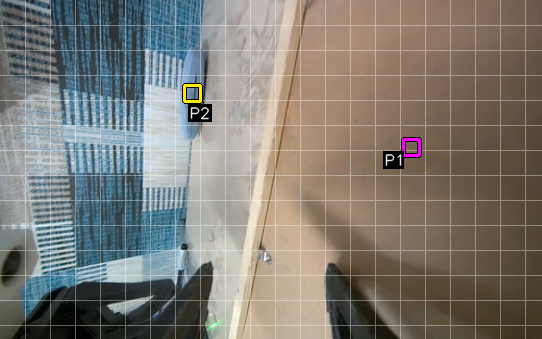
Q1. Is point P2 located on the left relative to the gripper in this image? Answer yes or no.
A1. Yes

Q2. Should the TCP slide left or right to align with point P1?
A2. Right

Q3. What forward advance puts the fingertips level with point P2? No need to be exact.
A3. 31 centimeters

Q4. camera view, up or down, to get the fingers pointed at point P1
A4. Up

